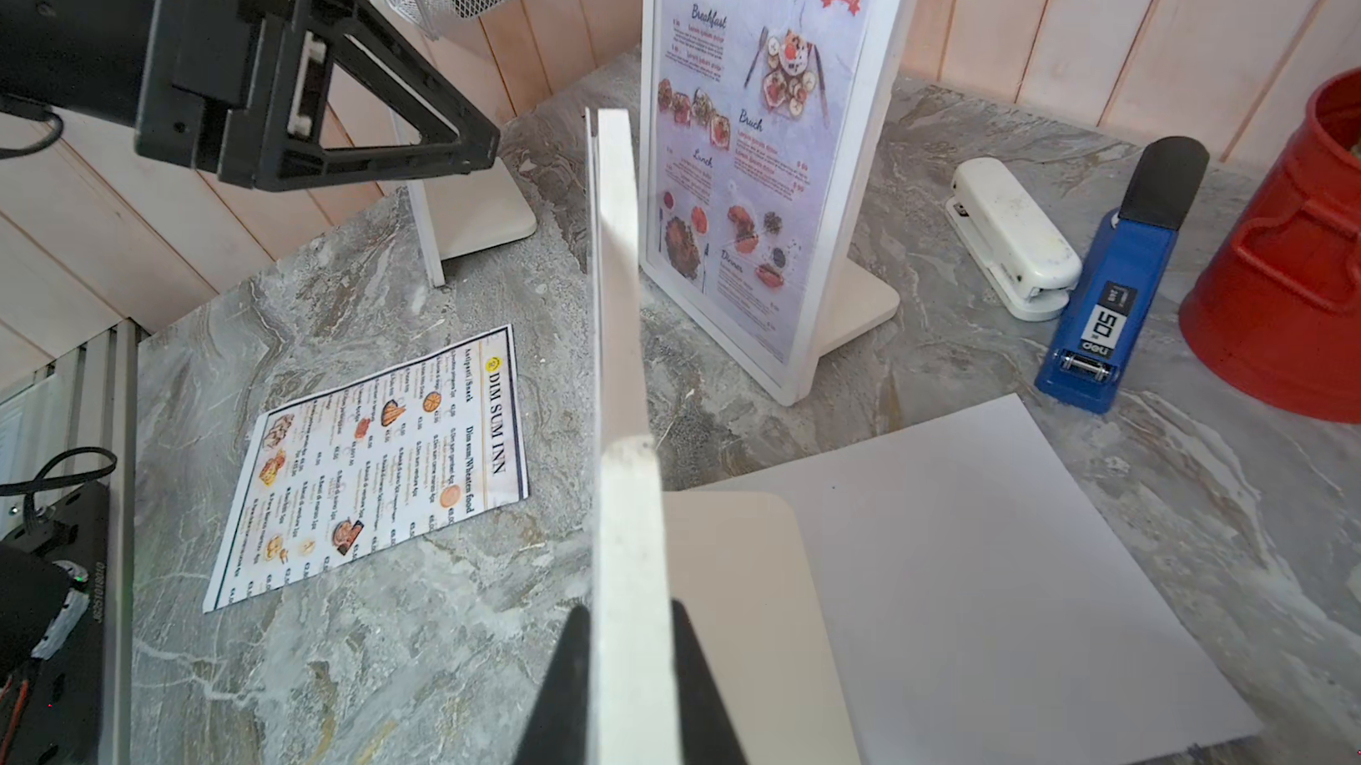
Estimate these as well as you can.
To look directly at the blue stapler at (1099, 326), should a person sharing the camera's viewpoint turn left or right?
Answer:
right
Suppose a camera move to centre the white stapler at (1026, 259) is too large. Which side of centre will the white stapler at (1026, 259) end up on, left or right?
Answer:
left
